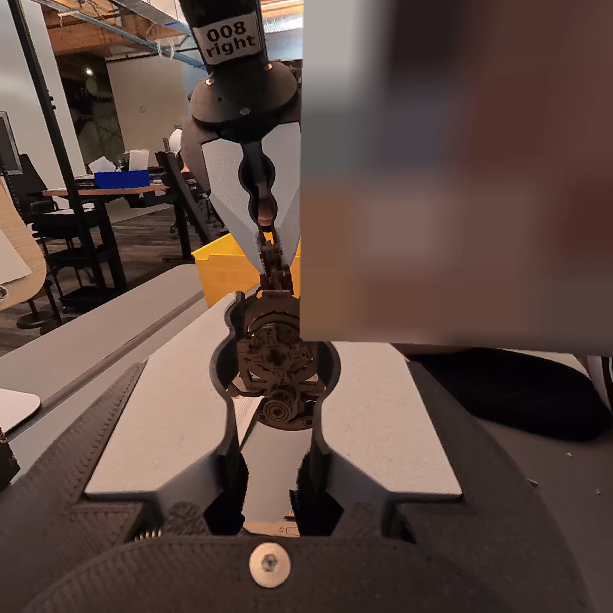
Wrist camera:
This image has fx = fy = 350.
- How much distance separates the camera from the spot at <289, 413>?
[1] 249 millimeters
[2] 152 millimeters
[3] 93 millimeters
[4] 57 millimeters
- [2]
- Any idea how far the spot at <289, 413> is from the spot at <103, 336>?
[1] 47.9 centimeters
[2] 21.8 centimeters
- [1]
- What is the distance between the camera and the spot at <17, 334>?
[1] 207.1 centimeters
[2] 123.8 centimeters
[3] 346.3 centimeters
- [1]
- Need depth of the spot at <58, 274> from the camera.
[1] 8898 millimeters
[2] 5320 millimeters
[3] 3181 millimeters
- [3]
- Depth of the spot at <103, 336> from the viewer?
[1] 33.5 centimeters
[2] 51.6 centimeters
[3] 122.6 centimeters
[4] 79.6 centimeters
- [2]
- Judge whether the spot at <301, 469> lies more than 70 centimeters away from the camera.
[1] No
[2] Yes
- [1]
